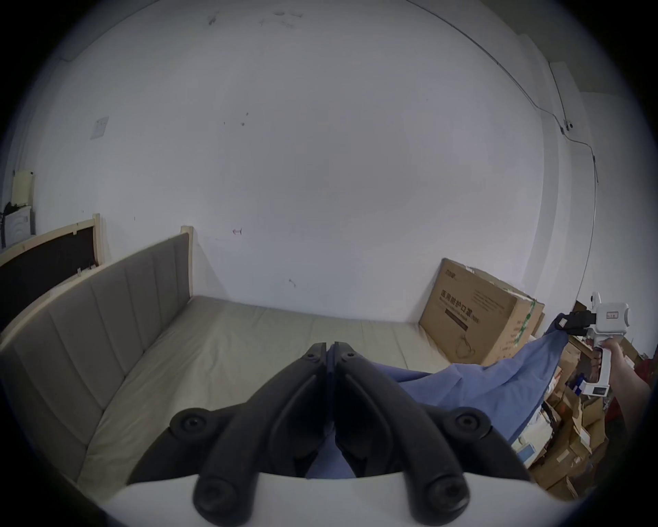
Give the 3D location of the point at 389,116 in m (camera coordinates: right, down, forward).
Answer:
(0.325, -0.804, 0.826)

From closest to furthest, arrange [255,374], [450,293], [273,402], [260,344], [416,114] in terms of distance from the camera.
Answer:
[273,402] → [255,374] → [260,344] → [416,114] → [450,293]

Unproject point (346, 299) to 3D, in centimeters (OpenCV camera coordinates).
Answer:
(10.5, 20.5, 113.0)

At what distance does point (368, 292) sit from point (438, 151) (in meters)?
0.96

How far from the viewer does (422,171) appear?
3.118 ft

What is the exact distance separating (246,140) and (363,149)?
58.8 centimetres

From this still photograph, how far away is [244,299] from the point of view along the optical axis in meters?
1.03

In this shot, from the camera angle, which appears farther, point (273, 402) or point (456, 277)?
point (456, 277)

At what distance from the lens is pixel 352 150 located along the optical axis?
0.87m

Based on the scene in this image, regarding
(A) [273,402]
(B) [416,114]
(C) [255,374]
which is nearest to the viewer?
(A) [273,402]

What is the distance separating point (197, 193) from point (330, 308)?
0.98m

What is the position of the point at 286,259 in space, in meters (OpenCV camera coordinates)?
(-0.222, -0.024, 1.002)

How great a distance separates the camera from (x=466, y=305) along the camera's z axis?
0.91m

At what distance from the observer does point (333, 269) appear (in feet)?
3.48

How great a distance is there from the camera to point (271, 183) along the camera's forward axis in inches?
34.18

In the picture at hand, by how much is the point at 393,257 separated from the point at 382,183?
0.42 meters

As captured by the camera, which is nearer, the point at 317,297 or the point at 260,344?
the point at 260,344

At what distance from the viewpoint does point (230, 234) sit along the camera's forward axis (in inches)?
35.94

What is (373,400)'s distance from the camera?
0.198 ft

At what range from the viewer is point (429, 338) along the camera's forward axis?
1.09 m

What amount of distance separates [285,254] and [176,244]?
0.55 metres

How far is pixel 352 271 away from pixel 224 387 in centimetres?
83.5
